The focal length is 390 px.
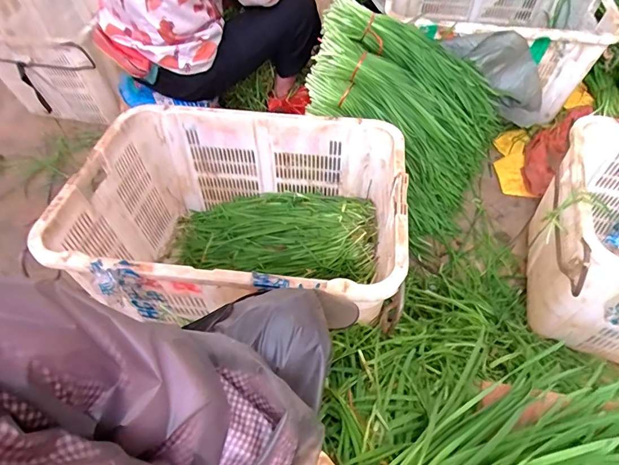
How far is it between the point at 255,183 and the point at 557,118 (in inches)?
44.07

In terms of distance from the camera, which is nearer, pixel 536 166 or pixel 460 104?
pixel 460 104

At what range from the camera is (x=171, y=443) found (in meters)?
0.354

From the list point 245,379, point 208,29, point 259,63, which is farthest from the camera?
point 259,63

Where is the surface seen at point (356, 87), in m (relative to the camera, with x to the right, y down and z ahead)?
(0.123, -0.377, 1.019)

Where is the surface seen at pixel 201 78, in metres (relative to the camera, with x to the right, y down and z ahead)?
(-0.289, -0.413, 1.050)

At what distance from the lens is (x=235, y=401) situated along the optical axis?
15.99 inches

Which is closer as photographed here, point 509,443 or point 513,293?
point 509,443

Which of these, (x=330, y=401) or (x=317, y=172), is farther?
(x=317, y=172)

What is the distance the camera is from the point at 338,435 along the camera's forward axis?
530 millimetres

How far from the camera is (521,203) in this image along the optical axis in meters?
1.213

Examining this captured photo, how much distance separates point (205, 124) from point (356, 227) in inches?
17.56

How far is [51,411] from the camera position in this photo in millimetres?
245

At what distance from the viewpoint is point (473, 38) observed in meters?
1.126

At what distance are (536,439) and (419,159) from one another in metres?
0.700

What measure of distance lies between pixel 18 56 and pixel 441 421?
4.696 ft

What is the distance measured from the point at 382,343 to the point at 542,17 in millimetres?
1482

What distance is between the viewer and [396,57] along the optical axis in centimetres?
99.0

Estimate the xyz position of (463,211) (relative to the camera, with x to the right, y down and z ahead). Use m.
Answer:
(0.468, -0.063, 1.191)

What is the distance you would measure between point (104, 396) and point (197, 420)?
0.089 m

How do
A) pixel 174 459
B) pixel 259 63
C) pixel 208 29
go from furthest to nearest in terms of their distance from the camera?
pixel 259 63
pixel 208 29
pixel 174 459

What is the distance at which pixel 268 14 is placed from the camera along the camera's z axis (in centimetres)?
106.2

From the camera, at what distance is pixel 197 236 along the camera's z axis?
1078mm
